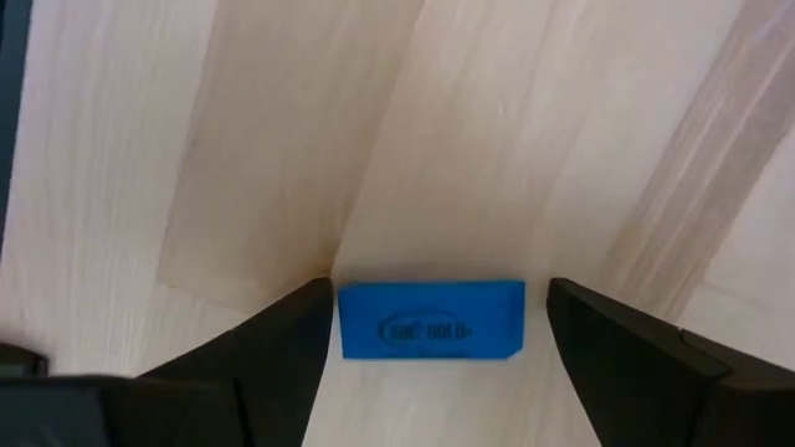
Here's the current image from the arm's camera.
Operator: Could you estimate how far the small blue block @ column 406, row 320 is from the camera?
Robot: 10.7 centimeters
Operator: Gripper needs to face the small blue block @ column 406, row 320. What's the shift across and up/down?
Robot: Left 0.9 centimeters, down 0.6 centimeters
